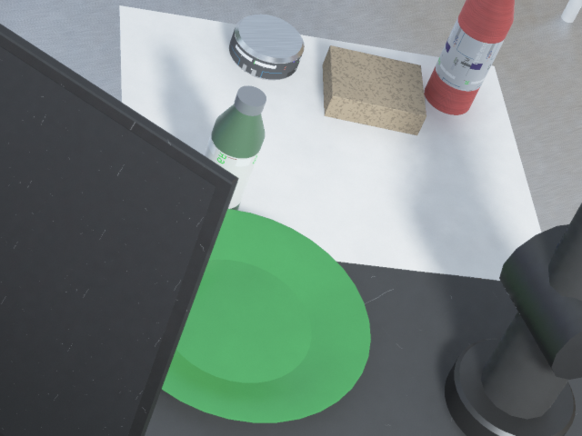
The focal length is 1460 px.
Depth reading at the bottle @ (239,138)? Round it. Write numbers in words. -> one hundred forty-five centimetres
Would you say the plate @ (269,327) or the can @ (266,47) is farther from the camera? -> the can
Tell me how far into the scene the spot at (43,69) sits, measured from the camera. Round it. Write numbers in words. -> eighty-eight centimetres
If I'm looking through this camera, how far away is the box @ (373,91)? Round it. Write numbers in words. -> one hundred sixty-nine centimetres
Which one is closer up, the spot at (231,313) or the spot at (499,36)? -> the spot at (231,313)
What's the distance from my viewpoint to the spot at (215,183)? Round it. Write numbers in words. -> eighty-five centimetres
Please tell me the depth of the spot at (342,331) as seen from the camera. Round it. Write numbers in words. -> one hundred forty-five centimetres
